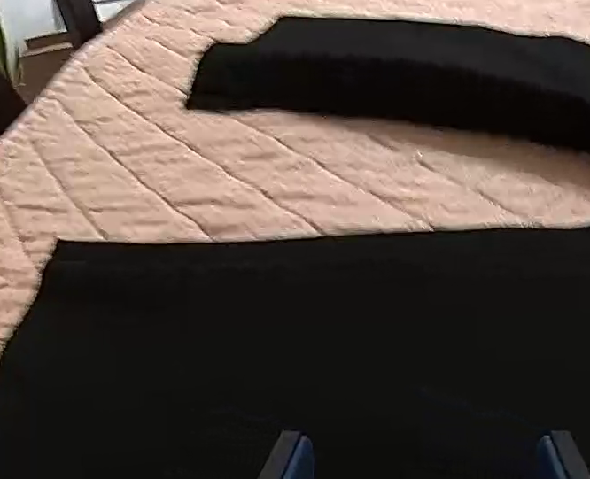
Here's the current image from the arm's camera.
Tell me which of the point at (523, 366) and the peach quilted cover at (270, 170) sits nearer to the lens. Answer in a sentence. Looking at the point at (523, 366) and the peach quilted cover at (270, 170), the camera sits closer to the point at (523, 366).
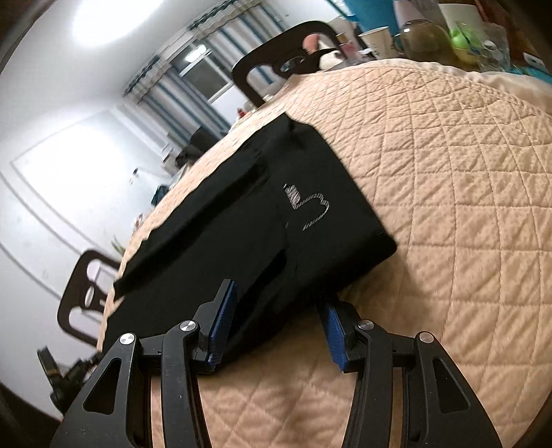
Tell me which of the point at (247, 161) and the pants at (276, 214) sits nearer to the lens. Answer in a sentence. Looking at the point at (247, 161) and the pants at (276, 214), the camera sits closer to the pants at (276, 214).
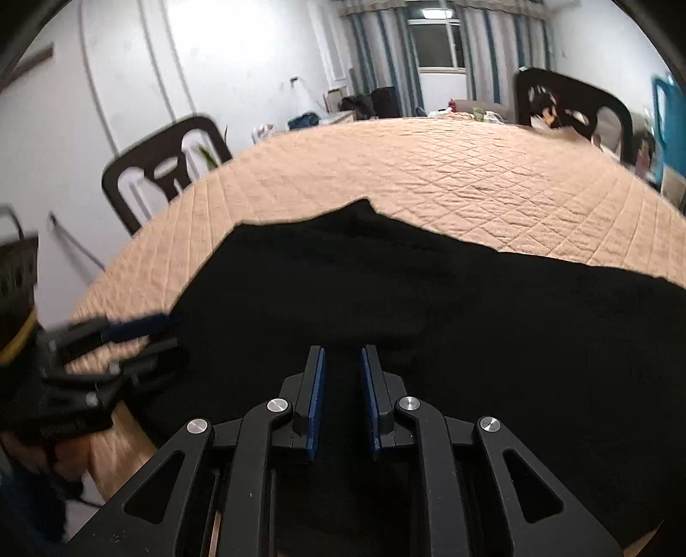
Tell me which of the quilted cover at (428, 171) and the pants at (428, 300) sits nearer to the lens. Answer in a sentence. Looking at the quilted cover at (428, 171) and the pants at (428, 300), the camera sits closer to the pants.
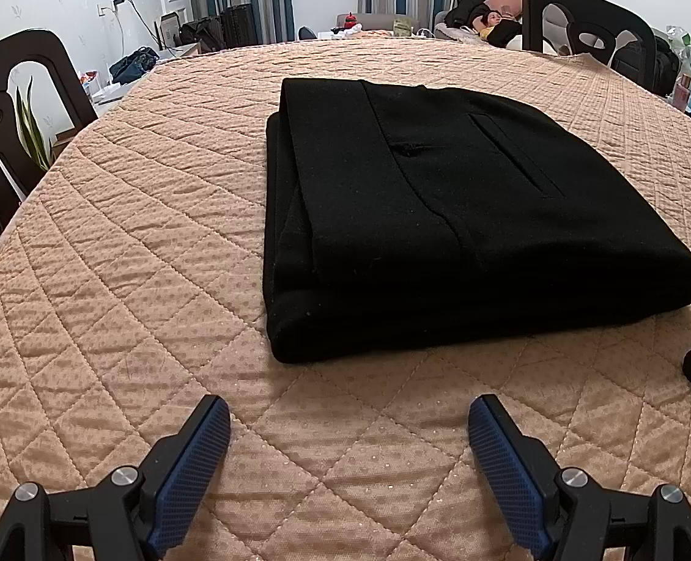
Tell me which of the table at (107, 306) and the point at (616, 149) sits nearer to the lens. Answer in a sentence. Looking at the table at (107, 306) and the point at (616, 149), the camera sits closer to the table at (107, 306).
